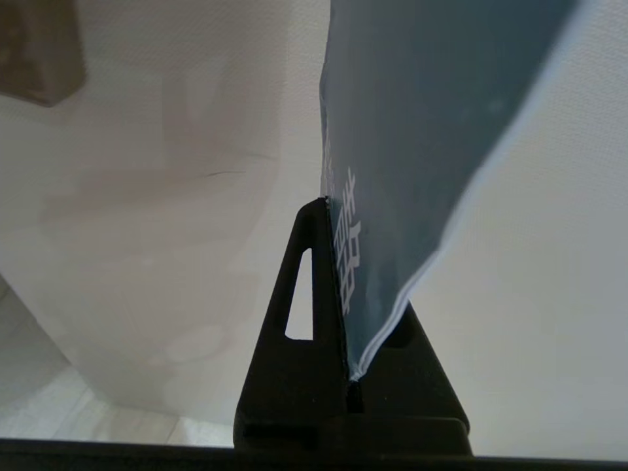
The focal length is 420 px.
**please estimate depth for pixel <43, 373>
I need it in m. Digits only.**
0.809

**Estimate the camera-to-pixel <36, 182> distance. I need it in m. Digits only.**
0.223

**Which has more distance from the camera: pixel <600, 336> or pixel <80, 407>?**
pixel <80, 407>

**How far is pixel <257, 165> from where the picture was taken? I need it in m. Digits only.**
0.188

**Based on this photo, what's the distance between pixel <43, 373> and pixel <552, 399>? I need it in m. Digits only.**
0.882

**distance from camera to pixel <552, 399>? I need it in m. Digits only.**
0.374

